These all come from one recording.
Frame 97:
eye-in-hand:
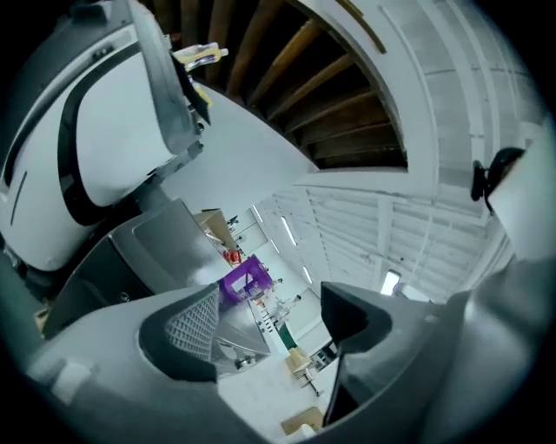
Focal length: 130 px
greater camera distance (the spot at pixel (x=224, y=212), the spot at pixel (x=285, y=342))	spot at pixel (x=285, y=342)
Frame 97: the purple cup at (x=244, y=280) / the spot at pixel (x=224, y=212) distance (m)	1.29
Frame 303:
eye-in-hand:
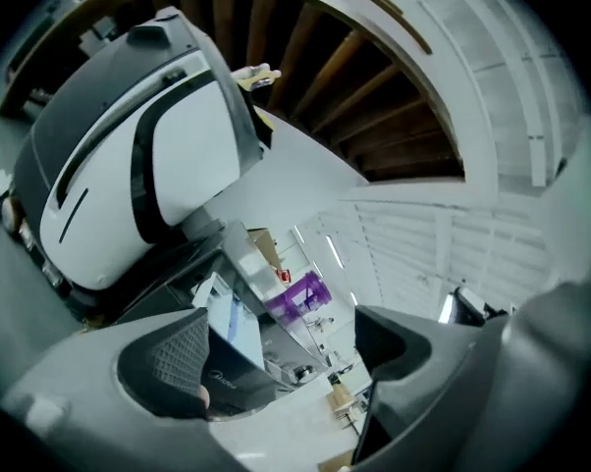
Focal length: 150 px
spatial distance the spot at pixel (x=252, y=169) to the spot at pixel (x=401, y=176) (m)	1.73
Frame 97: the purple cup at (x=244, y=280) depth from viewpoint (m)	0.47
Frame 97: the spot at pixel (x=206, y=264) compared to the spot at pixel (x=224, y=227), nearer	spot at pixel (x=206, y=264)
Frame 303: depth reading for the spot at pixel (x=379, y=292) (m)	3.74
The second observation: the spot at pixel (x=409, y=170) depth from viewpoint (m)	1.36
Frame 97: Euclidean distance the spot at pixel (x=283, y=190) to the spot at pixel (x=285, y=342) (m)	5.87
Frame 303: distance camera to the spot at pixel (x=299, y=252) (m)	7.81
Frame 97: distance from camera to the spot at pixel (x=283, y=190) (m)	3.76
